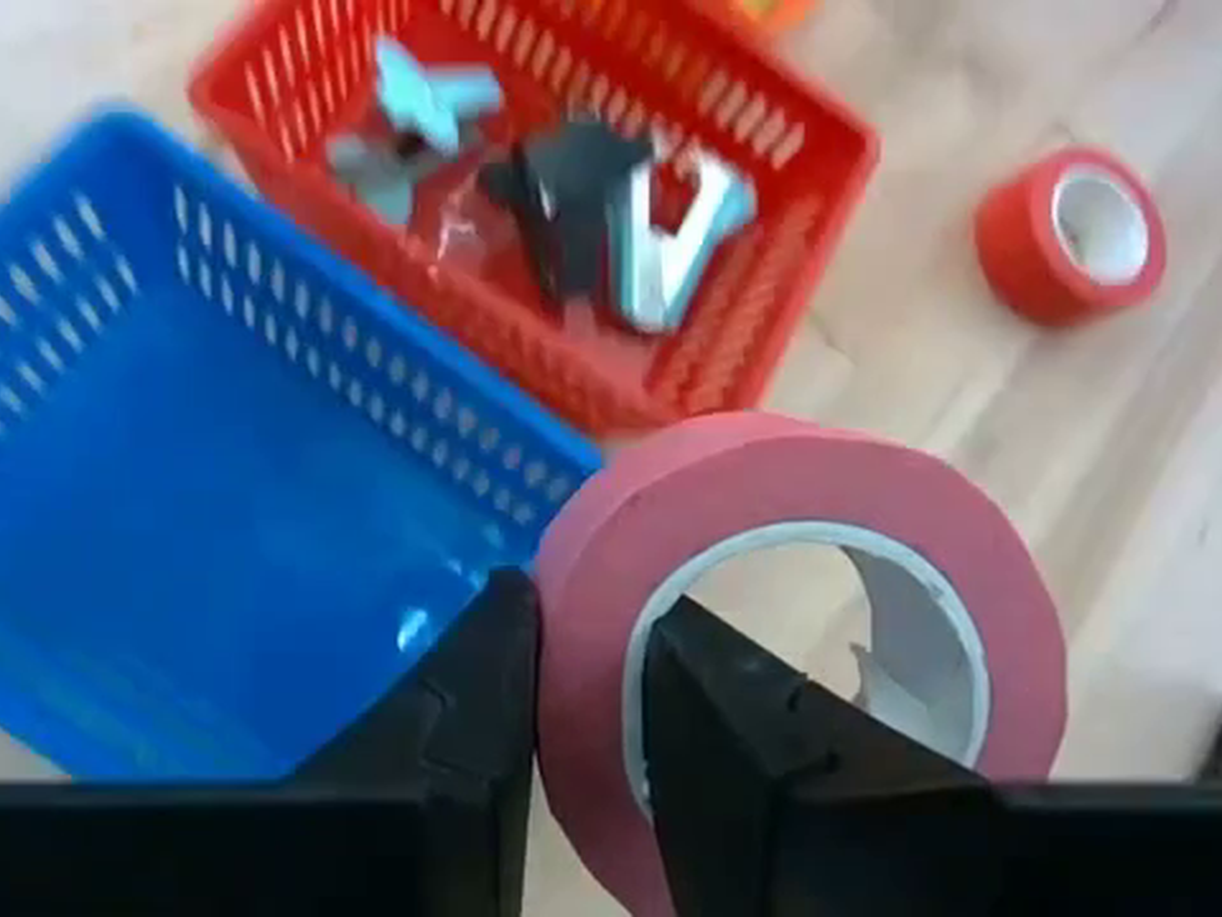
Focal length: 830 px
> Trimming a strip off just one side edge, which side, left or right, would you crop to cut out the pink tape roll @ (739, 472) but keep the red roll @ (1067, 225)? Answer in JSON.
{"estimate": "left"}
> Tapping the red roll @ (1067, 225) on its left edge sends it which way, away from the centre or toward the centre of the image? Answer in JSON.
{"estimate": "away from the centre"}
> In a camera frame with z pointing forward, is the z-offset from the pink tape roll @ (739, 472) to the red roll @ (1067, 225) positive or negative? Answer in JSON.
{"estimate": "positive"}
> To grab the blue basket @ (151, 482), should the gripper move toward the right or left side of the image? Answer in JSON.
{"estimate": "left"}
